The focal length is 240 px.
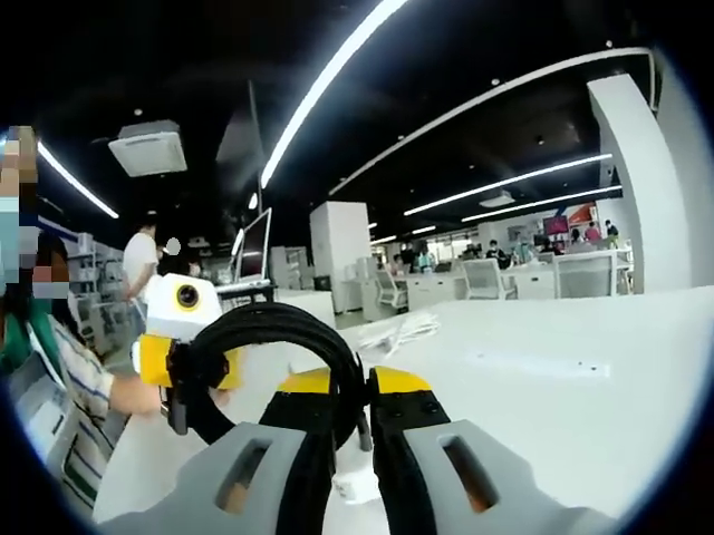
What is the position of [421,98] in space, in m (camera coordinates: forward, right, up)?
(2.138, 0.745, 1.890)

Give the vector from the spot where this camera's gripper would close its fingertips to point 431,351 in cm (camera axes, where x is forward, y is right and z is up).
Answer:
(27.5, 12.9, -10.9)

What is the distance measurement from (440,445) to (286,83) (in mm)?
2573

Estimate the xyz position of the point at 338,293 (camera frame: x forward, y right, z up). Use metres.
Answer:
(4.860, -0.359, -0.623)

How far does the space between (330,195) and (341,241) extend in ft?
3.42

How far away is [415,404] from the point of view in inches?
2.93

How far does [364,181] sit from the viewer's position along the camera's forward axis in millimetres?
4483

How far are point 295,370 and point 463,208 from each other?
18.538 feet

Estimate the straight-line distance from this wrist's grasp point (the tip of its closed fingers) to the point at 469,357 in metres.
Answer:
0.29

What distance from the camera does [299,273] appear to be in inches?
223.59

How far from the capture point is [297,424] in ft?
0.21

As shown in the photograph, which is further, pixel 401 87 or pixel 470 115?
pixel 470 115

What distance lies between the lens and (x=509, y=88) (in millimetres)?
1577

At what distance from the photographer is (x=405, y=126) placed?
107.42 inches

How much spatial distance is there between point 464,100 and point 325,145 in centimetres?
204.2

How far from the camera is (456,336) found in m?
0.46

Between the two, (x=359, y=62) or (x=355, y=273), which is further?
(x=355, y=273)

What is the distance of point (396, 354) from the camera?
0.41m

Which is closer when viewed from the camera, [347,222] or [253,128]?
[253,128]

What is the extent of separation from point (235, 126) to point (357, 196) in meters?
3.38

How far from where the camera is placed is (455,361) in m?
0.34

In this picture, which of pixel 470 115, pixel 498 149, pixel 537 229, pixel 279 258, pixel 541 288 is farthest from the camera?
pixel 279 258

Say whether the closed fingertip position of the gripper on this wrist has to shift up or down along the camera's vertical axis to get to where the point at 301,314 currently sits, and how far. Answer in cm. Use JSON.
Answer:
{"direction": "up", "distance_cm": 3.3}

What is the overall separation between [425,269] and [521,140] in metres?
3.01

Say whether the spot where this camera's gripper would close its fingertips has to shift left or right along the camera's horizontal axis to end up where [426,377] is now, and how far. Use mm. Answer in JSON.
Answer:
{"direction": "right", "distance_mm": 91}

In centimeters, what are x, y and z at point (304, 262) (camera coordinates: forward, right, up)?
(578.6, -129.3, 3.0)

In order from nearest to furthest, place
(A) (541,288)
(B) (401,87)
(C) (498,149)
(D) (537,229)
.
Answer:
1. (A) (541,288)
2. (B) (401,87)
3. (C) (498,149)
4. (D) (537,229)
